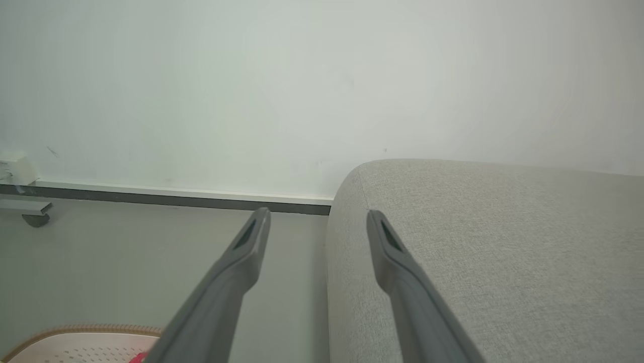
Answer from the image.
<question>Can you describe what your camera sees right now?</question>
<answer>A pale wall with a dark strip along its base rises behind a smooth grey floor, and a large, light grey fabric-covered piece of furniture with a rounded corner fills the right side. At the bottom left is part of a pale, perforated basket-like container with something red in it. Two grey gripper fingers reach in from the bottom, and part of a wheeled object shows at the left edge.</answer>
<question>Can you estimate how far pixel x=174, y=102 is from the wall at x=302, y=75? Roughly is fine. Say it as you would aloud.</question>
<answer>Three hundred fifty-two millimetres.</answer>
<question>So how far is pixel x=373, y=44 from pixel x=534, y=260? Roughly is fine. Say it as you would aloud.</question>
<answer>Five hundred fifty millimetres.</answer>
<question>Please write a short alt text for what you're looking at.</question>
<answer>Two grey gripper fingers in front of a light grey upholstered piece of furniture, a grey floor and a pale wall.</answer>
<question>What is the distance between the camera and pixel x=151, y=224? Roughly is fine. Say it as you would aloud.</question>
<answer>Seven hundred sixty-eight millimetres.</answer>
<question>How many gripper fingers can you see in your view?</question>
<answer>Two gripper fingers.</answer>
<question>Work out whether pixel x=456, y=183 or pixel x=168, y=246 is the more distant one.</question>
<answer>Pixel x=168, y=246.</answer>
